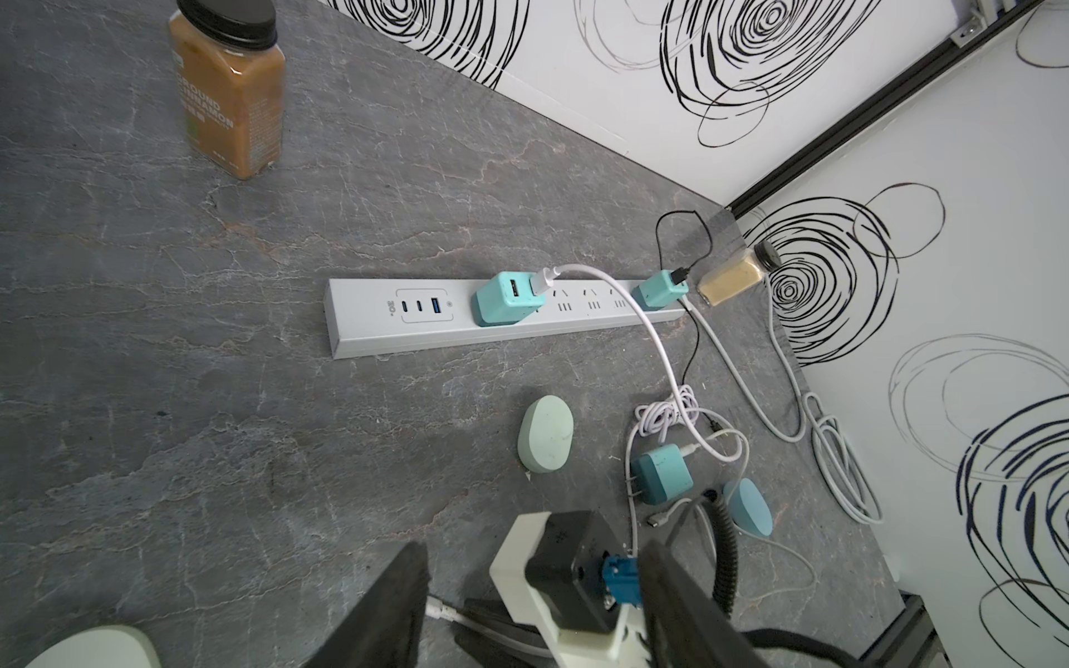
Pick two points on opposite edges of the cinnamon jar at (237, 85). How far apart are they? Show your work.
Real size ≈ 6.0 cm
Opposite edges: (180, 94), (283, 78)
Apparent size = √((283 − 180)² + (94 − 78)²) = 104 px
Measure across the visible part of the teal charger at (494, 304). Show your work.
Real size ≈ 4.9 cm
Opposite edges: (474, 316), (531, 284)
Apparent size = √((531 − 474)² + (316 − 284)²) = 65 px
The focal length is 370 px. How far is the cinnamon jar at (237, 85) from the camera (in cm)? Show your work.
Distance from the camera = focal length × real size / apparent size = 370 × 6.0 / 104 = 21.3 cm
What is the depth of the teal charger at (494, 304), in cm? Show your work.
Distance from the camera = focal length × real size / apparent size = 370 × 4.9 / 65 = 27.9 cm
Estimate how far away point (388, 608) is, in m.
0.070
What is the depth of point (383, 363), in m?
0.276
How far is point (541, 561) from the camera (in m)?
0.144
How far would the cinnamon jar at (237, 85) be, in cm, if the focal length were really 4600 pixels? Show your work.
Distance from the camera = focal length × real size / apparent size = 4600 × 6.0 / 104 = 265.4 cm
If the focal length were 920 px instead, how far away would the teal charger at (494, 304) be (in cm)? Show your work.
Distance from the camera = focal length × real size / apparent size = 920 × 4.9 / 65 = 69.4 cm
